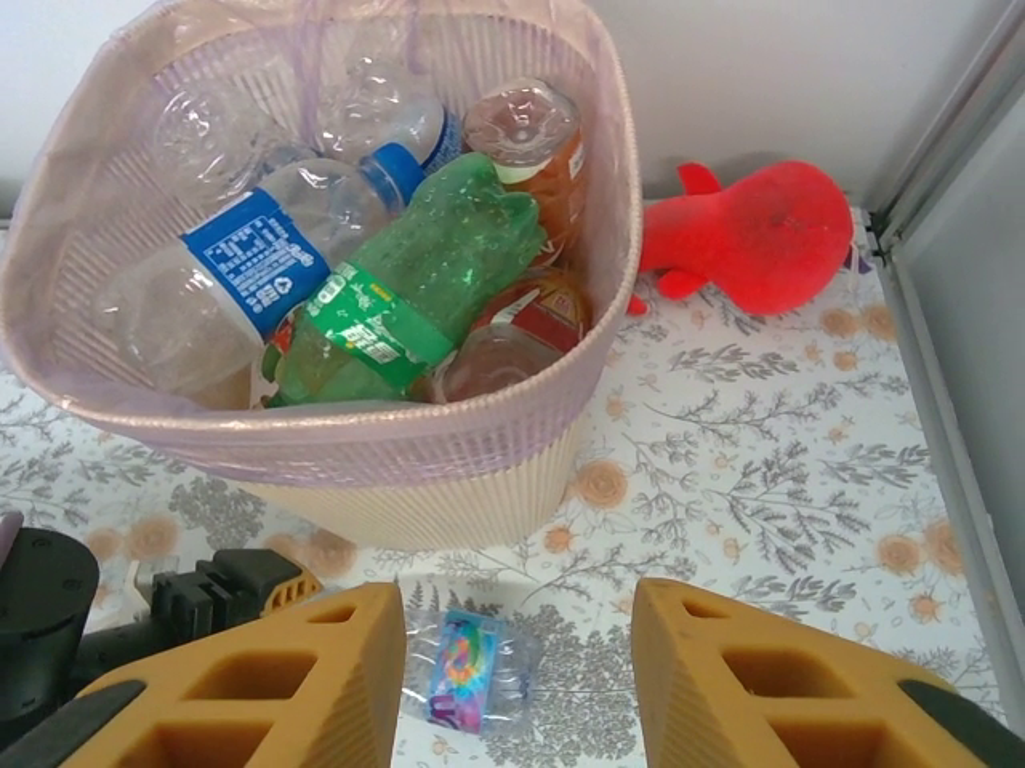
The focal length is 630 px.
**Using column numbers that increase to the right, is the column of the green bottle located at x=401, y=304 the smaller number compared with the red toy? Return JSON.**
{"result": "yes"}

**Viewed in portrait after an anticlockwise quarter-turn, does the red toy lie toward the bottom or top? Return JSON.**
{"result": "top"}

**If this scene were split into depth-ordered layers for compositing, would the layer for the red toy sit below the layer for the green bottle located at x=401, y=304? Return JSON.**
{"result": "yes"}

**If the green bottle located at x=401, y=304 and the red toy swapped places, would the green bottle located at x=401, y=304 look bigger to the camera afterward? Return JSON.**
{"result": "no"}

